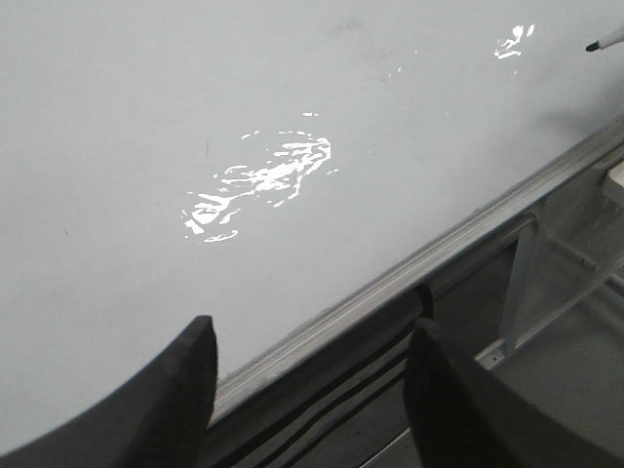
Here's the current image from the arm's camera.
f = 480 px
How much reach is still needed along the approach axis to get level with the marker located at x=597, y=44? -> 0.225 meters.
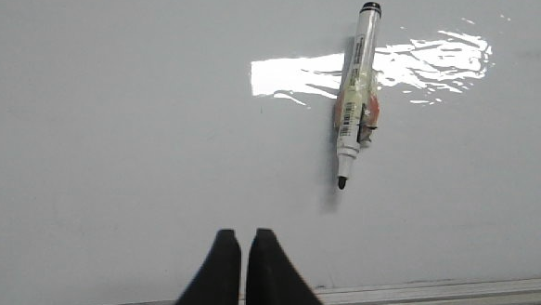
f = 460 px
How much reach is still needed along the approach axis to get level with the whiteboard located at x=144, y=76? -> 0.226 meters.
